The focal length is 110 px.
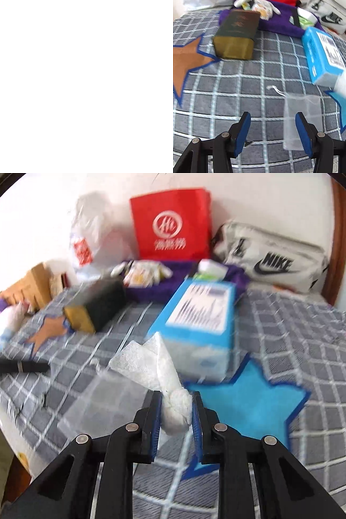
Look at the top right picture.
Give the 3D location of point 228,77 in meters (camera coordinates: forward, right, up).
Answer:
(0.191, -0.059, 0.016)

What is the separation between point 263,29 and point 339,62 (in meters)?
0.214

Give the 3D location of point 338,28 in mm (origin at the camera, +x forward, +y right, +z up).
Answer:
(373, 402, 310)

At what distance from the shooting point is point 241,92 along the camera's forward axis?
18.3cm

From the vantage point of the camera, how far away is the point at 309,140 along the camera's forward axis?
0.066 metres

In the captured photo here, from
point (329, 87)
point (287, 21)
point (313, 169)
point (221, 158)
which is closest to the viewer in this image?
point (221, 158)

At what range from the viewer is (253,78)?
7.81 inches

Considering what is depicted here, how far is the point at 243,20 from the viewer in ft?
0.597

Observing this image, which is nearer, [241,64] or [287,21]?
[241,64]

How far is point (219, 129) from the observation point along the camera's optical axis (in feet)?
0.493

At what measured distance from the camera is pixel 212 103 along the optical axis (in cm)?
16.6

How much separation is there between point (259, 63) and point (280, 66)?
1.73 inches

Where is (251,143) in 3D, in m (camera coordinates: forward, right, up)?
(0.149, -0.014, -0.089)

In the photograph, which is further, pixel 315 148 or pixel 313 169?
pixel 313 169

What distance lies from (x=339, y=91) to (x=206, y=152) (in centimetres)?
20.8

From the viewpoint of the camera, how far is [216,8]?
304 millimetres

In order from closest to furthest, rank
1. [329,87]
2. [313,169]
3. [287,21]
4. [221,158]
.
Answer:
[221,158] → [313,169] → [329,87] → [287,21]

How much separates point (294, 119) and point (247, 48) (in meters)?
0.153

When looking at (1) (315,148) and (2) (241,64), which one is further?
(2) (241,64)

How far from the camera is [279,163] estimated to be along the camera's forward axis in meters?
0.137

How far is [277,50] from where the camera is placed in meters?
0.243

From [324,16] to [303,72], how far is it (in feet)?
1.217

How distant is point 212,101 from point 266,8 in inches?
11.76
